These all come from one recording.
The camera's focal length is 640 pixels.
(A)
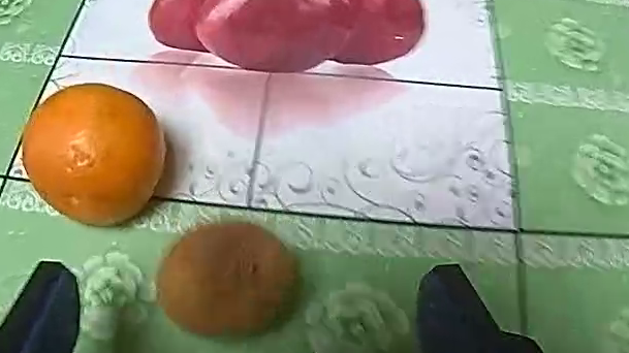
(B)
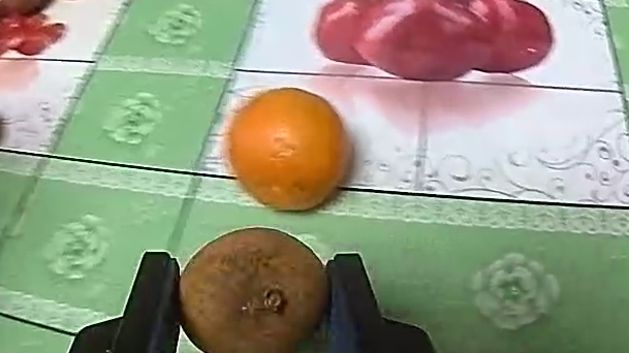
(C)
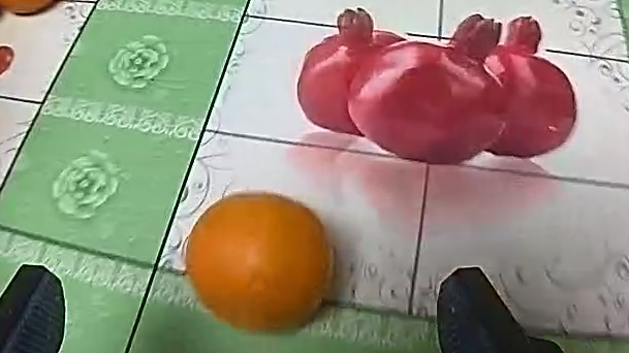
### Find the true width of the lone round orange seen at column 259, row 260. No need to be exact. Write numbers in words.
Three centimetres

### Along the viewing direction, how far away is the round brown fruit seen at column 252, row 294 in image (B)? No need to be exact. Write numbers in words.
Eleven centimetres

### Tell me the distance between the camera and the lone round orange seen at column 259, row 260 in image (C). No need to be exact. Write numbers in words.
Thirteen centimetres

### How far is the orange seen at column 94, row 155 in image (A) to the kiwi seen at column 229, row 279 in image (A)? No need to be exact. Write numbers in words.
Four centimetres

